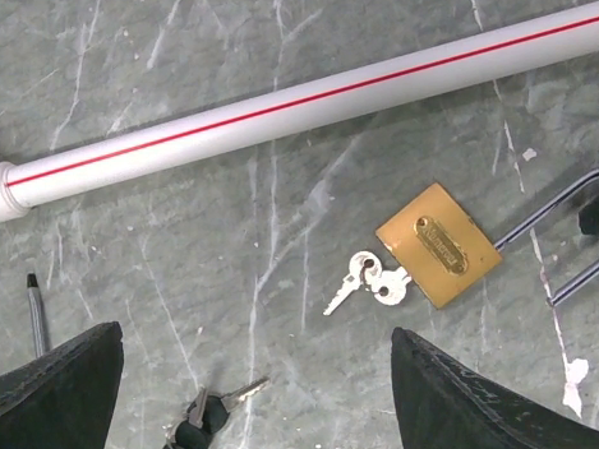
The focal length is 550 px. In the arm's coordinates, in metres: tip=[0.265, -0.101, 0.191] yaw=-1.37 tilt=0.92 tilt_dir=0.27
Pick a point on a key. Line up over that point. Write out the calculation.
Key: at (364, 265)
Going straight down, the gripper lands at: (296, 309)
Offset right in the image ≈ 0.040 m
Offset up in the image ≈ 0.027 m
Image right, in the arm's axes = (cos(yaw), sin(yaw)) = (cos(-1.37), sin(-1.37)) = (0.199, -0.980)
Image up, in the arm's axes = (-sin(yaw), cos(yaw)) = (0.980, 0.199)
Move = offset right × image right + offset up × image up = 0.040 × (0.199, -0.980) + 0.027 × (0.980, 0.199) = (0.034, -0.034) m
New position = tip + move = (0.265, -0.101) + (0.034, -0.034) = (0.299, -0.135) m
Distance to move = √(0.034² + (-0.034)²) = 0.048 m
Lined up already (within 0.02 m)? 0.048 ≥ 0.02, so no
